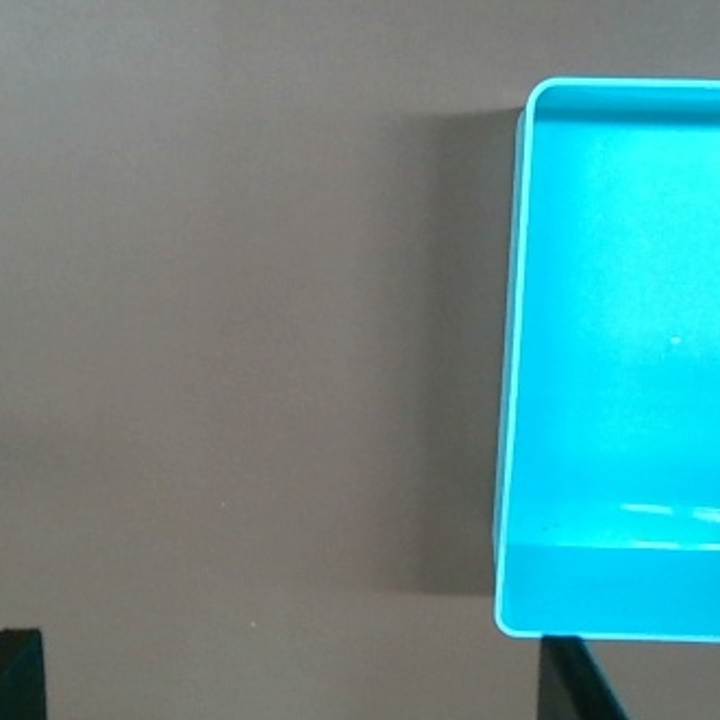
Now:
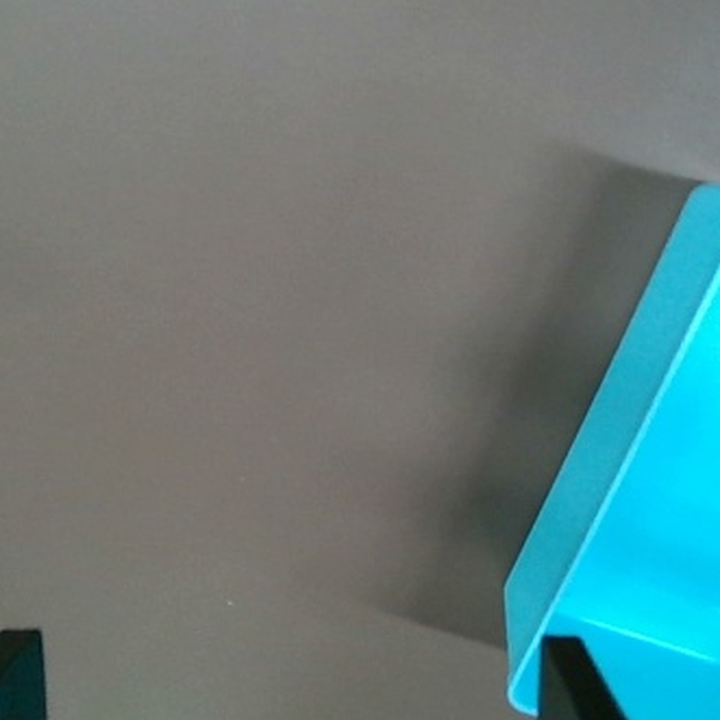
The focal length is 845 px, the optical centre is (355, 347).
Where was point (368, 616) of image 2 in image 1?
[381, 600]
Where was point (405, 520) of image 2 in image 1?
[380, 499]
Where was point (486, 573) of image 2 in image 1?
[472, 527]
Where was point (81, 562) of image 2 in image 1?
[113, 623]
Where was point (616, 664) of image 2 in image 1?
[615, 575]
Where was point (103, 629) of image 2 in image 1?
[152, 681]
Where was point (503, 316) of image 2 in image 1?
[396, 285]
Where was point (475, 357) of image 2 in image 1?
[386, 330]
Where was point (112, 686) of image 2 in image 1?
out of view
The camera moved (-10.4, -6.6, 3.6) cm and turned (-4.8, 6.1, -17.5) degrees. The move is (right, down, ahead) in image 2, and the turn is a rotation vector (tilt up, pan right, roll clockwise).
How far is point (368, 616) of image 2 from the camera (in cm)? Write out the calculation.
In image 1: (381, 600)
Lens distortion: small
With the camera's turn undone = (381, 600) rotated by (4.8, -6.1, 17.5) degrees = (227, 510)
Parallax in x = 227 - 368 = -141 px
Pixels from centre = 227 - 355 = -128 px
Depth = (focal length * move right - pixels from centre * move ahead) / parallax = (845 * (-10.4) - (-128) * 3.6) / (-141) = (-8788 - (-460.8)) / (-141) = -8327.2 / (-141) = 59.1 cm
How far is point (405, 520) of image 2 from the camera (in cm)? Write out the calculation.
In image 1: (380, 499)
Lens distortion: small
With the camera's turn undone = (380, 499) rotated by (4.8, -6.1, 17.5) degrees = (256, 415)
Parallax in x = 256 - 405 = -149 px
Pixels from centre = 256 - 355 = -99 px
Depth = (focal length * move right - pixels from centre * move ahead) / parallax = (845 * (-10.4) - (-99) * 3.6) / (-149) = (-8788 - (-356.4)) / (-149) = -8431.6 / (-149) = 56.6 cm
